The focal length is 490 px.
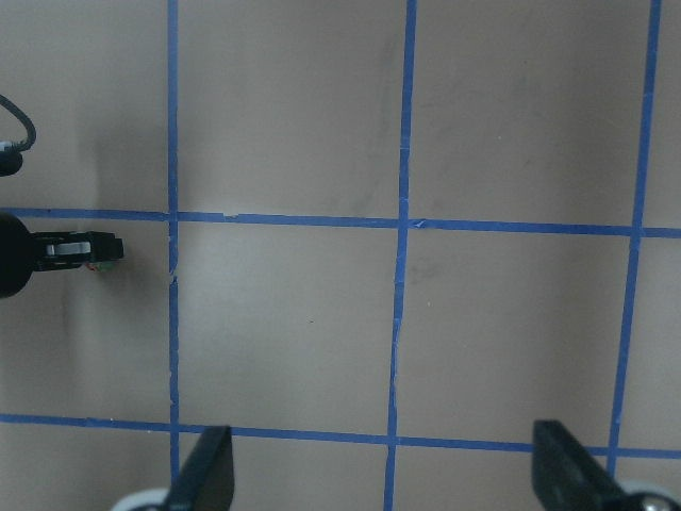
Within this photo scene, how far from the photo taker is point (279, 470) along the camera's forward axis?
0.530 m

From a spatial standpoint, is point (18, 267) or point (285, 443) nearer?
point (18, 267)

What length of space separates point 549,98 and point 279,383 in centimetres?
40.0

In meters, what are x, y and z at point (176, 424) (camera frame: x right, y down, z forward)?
(-0.176, 0.177, 0.523)

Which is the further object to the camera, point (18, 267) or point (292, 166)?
point (292, 166)

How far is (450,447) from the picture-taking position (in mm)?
527

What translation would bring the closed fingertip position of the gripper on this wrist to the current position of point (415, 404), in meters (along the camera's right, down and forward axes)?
(0.066, 0.098, 0.363)

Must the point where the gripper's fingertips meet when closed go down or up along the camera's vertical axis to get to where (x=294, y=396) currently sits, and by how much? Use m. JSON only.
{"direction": "down", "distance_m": 0.089}

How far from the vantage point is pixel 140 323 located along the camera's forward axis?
511 millimetres

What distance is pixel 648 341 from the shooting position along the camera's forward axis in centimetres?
51.8

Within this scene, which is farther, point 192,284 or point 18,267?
point 192,284

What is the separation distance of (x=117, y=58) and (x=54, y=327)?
11.05 inches

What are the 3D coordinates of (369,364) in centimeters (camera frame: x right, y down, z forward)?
(2.9, 11.3, 51.9)

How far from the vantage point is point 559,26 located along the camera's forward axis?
0.484 m

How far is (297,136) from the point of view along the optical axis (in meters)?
0.493

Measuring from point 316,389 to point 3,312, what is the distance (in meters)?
0.334

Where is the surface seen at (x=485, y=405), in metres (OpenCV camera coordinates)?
(0.153, 0.157, 0.524)

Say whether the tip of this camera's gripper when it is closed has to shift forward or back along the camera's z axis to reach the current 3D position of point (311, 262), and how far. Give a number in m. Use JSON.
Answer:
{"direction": "forward", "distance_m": 0.346}

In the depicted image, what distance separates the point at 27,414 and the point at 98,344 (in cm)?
11.1

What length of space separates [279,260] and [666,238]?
0.399m

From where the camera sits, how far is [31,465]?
52.7 cm

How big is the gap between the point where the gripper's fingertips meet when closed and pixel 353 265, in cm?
35.0

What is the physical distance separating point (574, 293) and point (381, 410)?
235mm

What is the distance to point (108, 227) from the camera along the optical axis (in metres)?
0.501

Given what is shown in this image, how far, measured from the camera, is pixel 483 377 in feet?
1.709
